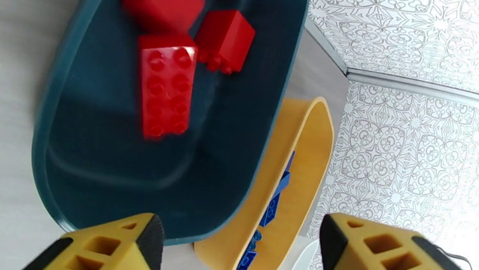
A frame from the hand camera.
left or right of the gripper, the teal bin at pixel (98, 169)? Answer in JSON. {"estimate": "left"}
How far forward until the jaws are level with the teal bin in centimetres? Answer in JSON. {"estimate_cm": 6.5}
